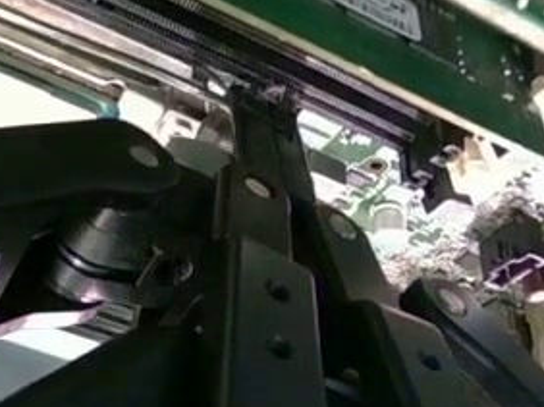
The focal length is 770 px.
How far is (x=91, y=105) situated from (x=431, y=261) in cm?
9.9

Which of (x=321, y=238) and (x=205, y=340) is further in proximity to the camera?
(x=321, y=238)

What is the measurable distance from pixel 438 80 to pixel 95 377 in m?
0.07

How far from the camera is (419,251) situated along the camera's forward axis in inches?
7.94

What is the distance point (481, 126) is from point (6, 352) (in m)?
0.18

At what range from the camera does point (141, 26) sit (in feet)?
0.47

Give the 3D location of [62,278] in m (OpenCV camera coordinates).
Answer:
(-0.031, 0.011, 0.110)

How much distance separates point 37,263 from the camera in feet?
0.35

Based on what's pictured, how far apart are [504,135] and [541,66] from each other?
0.077 feet

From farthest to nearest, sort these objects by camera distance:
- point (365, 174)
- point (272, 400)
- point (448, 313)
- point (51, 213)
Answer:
1. point (365, 174)
2. point (448, 313)
3. point (51, 213)
4. point (272, 400)

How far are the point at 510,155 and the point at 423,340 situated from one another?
2.25 inches

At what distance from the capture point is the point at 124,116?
158 mm

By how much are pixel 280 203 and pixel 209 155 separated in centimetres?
2.0

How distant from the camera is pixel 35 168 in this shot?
3.80 inches

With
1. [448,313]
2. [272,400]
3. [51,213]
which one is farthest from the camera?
[448,313]

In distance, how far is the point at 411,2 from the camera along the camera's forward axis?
12.6cm

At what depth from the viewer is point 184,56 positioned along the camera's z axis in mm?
151

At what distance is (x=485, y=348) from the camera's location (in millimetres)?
116

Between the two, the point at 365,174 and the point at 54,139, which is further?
the point at 365,174

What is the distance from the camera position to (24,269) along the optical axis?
0.352ft

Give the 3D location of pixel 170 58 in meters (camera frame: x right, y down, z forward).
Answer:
(-0.020, -0.029, 0.151)

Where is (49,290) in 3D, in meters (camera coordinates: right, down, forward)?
(-0.033, 0.013, 0.109)

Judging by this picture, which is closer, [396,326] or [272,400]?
[272,400]
